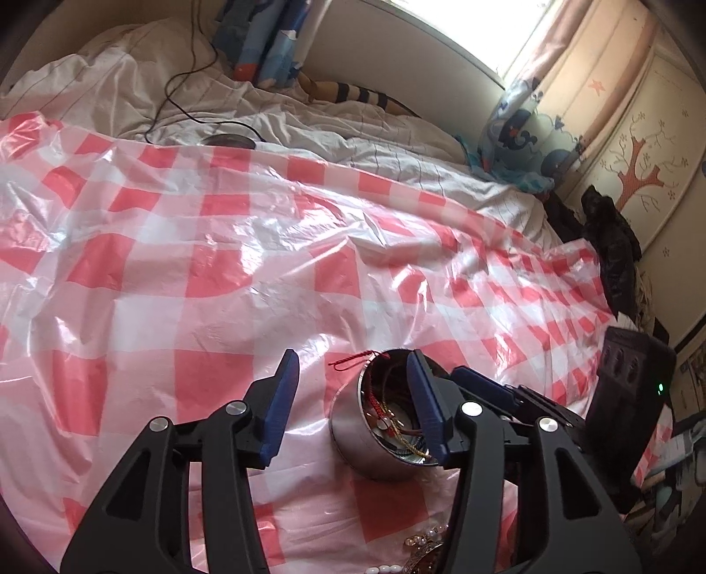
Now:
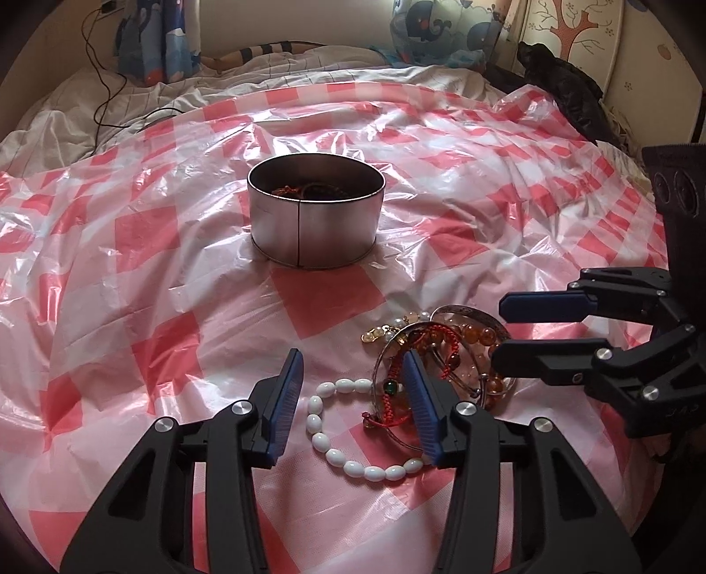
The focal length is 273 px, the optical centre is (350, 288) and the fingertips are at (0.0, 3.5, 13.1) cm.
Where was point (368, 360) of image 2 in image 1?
[403, 554]
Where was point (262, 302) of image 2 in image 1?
[344, 515]
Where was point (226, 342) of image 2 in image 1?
[309, 542]
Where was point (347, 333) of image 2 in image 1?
[397, 539]
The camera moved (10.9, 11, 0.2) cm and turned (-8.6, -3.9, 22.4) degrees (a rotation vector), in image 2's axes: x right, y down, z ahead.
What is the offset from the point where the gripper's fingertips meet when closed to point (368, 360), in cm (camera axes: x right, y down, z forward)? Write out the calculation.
Match in image 1: (403, 554)
Lens distortion: too large to triangulate
Depth ≈ 14.5 cm
Right of the camera = (x - centre x) × depth / focal length = (368 - 350) × 14.5 / 273 = 1.0 cm
Down from the camera = (y - centre y) × depth / focal length = (360 - 288) × 14.5 / 273 = 3.8 cm
Offset = (right, down, depth) - fingertips = (1.0, 3.8, 14.5) - (0.0, 3.5, 13.1) = (1.0, 0.3, 1.4) cm
Is that point where the fingertips would close? maybe
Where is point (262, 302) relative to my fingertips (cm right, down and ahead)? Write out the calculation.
Match in image 1: (344, 515)
Lens distortion: too large to triangulate
Depth ≈ 15.4 cm
Right of the camera ≈ -5.2 cm
Down from the camera ≈ 0.9 cm
Offset = (right, down, depth) - fingertips = (-5.2, 0.9, 15.4) - (0.0, 3.5, 13.1) = (-5.2, -2.6, 2.3) cm
Is that point where the fingertips would close? no
